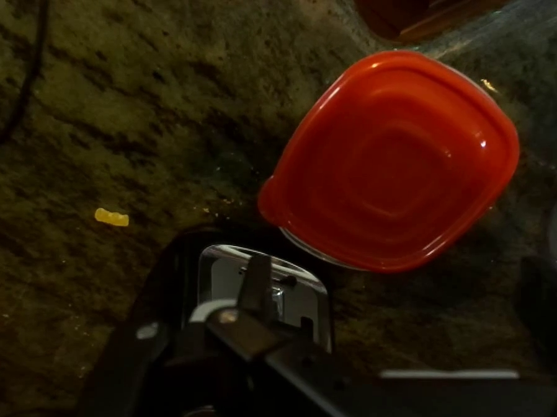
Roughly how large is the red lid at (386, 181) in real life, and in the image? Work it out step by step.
Physical size: about 15.6 cm
Endpoints: (339, 260), (453, 70)
Size in pixels = sqrt((453 - 339)^2 + (260 - 70)^2) = 222 px
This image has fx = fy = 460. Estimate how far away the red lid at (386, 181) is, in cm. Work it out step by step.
Depth = focal length * physical size / size in pixels = 460 * 15.6 / 222 = 32.3 cm
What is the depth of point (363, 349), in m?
0.585
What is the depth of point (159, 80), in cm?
35.7
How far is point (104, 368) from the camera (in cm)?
9.6
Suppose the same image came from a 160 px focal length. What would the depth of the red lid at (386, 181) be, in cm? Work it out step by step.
Depth = focal length * physical size / size in pixels = 160 * 15.6 / 222 = 11.2 cm
